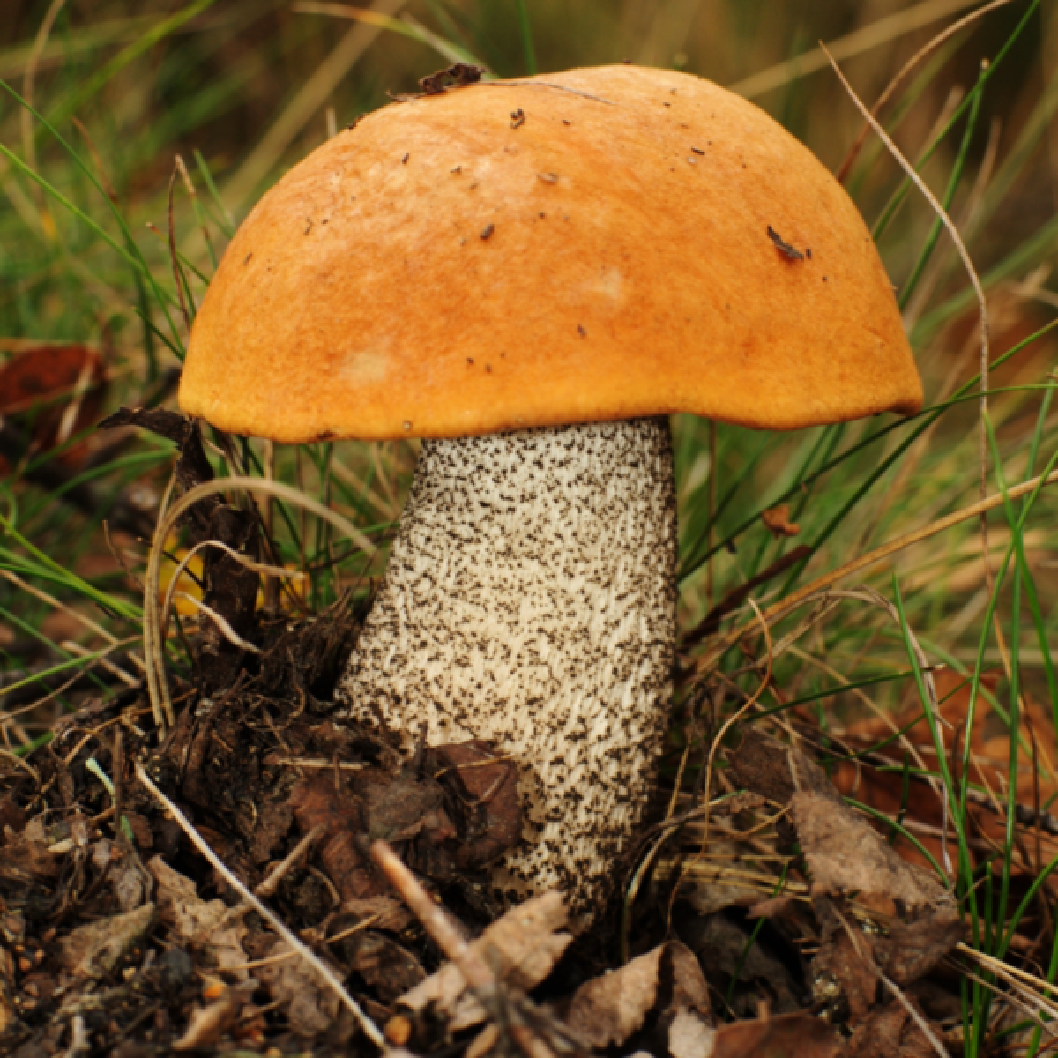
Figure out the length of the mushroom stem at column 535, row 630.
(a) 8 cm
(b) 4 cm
(a)
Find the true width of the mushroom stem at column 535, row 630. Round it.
5 cm.
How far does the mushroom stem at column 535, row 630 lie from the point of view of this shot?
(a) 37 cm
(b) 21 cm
(b)
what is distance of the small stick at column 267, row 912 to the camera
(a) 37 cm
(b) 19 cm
(b)
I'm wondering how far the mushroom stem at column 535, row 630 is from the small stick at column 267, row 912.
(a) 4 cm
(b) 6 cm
(b)
